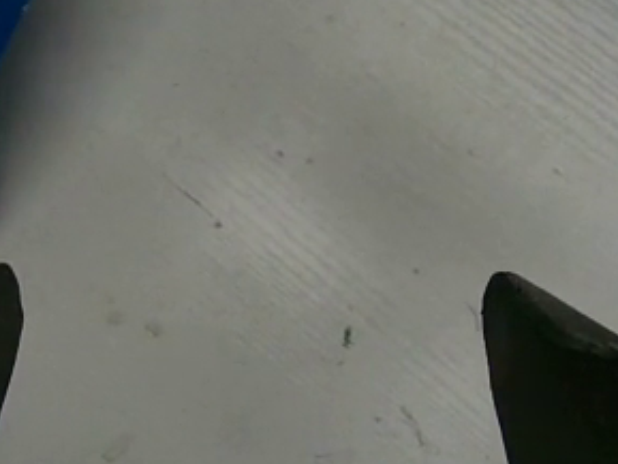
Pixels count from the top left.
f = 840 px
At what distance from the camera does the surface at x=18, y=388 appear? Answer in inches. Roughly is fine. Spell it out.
thirteen inches

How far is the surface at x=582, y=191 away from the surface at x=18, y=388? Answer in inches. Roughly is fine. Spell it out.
nine inches

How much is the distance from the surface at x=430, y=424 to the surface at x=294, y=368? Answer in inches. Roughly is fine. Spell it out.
two inches

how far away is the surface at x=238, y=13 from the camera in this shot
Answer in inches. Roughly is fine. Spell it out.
eleven inches

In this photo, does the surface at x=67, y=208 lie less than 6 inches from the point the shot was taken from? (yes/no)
no

